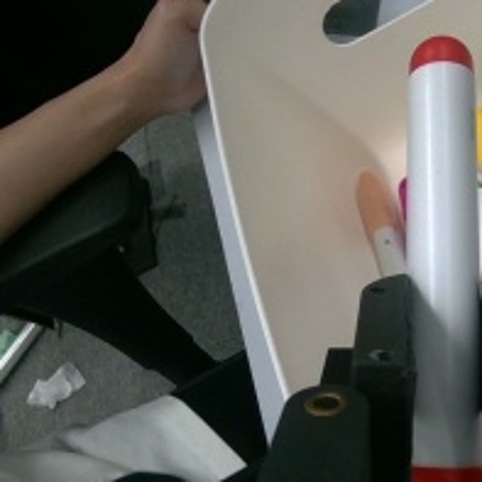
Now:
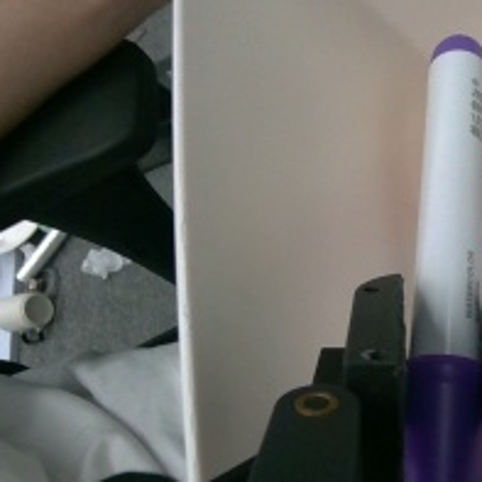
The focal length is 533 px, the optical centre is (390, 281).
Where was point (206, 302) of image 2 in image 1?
[249, 213]
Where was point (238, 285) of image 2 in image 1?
[261, 213]
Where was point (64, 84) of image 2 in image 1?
[71, 183]
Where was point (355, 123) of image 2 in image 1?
[307, 161]
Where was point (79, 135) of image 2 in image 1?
[85, 218]
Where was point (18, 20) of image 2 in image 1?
[40, 138]
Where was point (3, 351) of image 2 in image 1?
out of view
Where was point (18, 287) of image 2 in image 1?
out of view
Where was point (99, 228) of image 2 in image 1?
[86, 308]
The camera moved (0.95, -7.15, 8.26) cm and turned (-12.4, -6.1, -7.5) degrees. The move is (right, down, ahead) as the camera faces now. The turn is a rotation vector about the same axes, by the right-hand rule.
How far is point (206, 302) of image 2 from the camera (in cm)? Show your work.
In image 1: (249, 213)
Lens distortion: small
Without the rotation = (249, 213) rotated by (12.4, 6.1, 7.5) degrees = (320, 78)
Shift in y = 78 - 302 = -224 px
Pixels from centre = 78 - 281 = -203 px
Depth = (focal length · move down - pixels from centre · move ahead) / shift = (533 · (-7.15) - (-203) · 8.26) / (-224) = (-3810.95 - (-1676.78)) / (-224) = -2134.17 / (-224) = 9.5 cm
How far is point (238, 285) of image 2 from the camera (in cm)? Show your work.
In image 1: (261, 213)
Lens distortion: small
Without the rotation = (261, 213) rotated by (12.4, 6.1, 7.5) degrees = (332, 80)
Shift in y = 80 - 285 = -205 px
Pixels from centre = 80 - 281 = -201 px
Depth = (focal length · move down - pixels from centre · move ahead) / shift = (533 · (-7.15) - (-201) · 8.26) / (-205) = (-3810.95 - (-1660.26)) / (-205) = -2150.69 / (-205) = 10.5 cm
